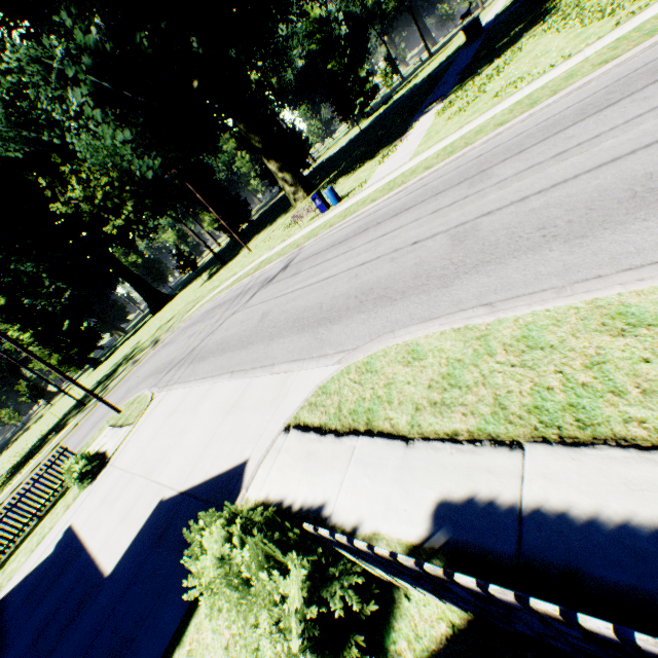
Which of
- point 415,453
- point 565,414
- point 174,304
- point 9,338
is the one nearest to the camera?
point 565,414

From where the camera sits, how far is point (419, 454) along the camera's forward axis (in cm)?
402

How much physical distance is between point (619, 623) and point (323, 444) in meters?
3.70

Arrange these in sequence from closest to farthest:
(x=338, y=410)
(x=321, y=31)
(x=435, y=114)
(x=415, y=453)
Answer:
(x=415, y=453), (x=338, y=410), (x=435, y=114), (x=321, y=31)

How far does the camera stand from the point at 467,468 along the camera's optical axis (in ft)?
11.6

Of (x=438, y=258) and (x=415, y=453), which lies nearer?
(x=415, y=453)

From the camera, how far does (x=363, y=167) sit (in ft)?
78.3

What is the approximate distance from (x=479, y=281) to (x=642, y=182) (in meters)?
2.64

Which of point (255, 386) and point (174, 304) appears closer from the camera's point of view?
point (255, 386)

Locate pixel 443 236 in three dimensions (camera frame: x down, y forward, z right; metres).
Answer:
(-2.22, 7.92, 2.76)

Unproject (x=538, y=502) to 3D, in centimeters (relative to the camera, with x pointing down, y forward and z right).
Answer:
(154, 292, 186)

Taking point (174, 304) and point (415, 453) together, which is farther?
point (174, 304)

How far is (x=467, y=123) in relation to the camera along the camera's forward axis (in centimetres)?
1351

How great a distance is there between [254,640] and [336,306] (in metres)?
6.84

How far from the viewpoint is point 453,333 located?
16.9 feet

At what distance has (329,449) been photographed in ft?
16.7

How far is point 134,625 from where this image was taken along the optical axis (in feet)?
17.3

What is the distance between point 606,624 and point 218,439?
25.0 ft

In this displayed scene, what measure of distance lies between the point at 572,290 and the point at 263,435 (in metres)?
5.79

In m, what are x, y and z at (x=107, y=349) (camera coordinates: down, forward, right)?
(4.84, 79.38, -53.45)

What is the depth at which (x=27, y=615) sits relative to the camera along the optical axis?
7.88 m

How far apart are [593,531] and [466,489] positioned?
3.45 feet

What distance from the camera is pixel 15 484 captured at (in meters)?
22.2
